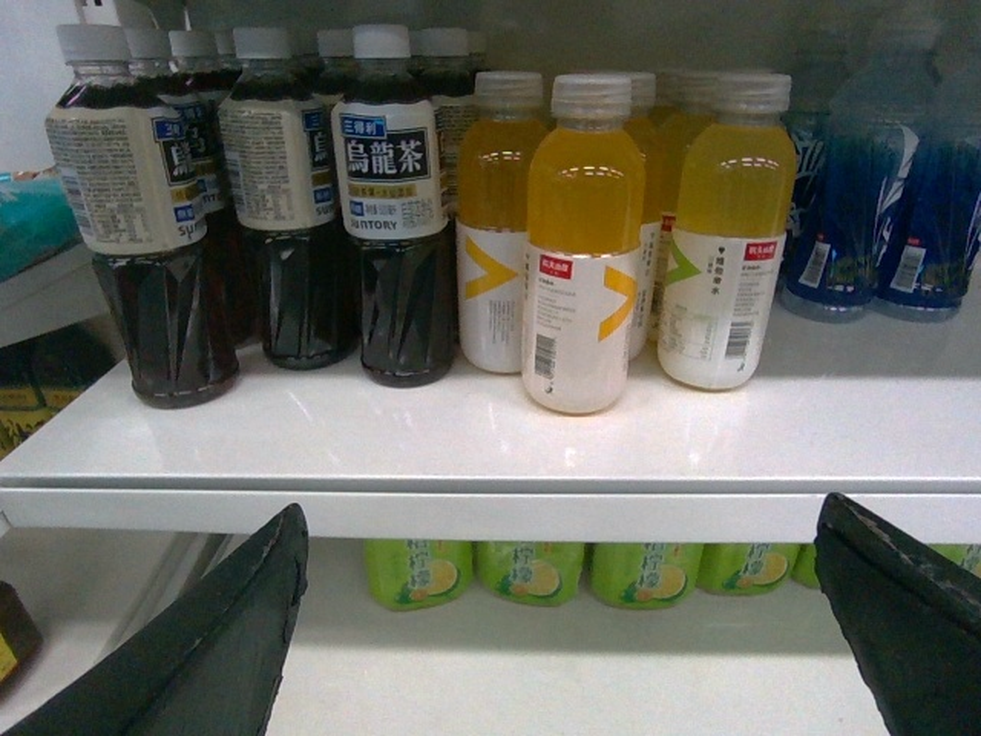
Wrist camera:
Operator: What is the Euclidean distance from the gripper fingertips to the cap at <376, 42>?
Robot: 12.4 in
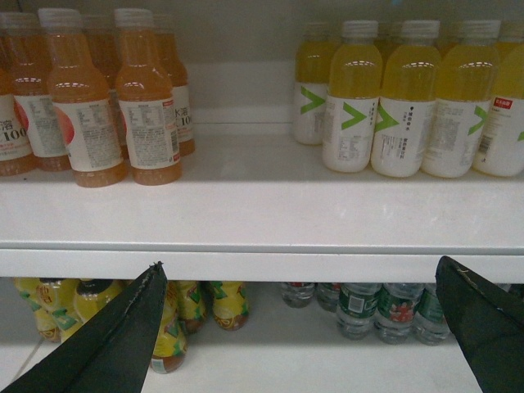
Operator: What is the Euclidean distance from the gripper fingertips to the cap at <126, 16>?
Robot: 14.3 in
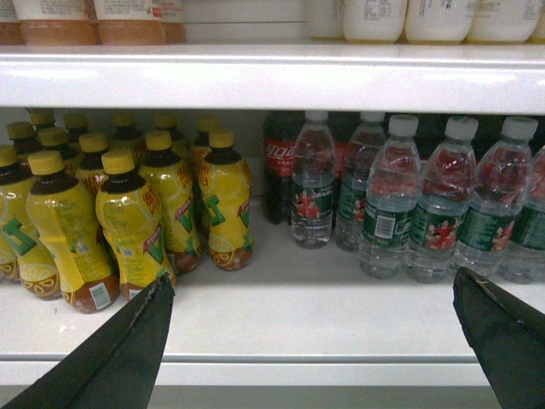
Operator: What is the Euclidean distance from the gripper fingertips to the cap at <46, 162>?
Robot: 13.9 in
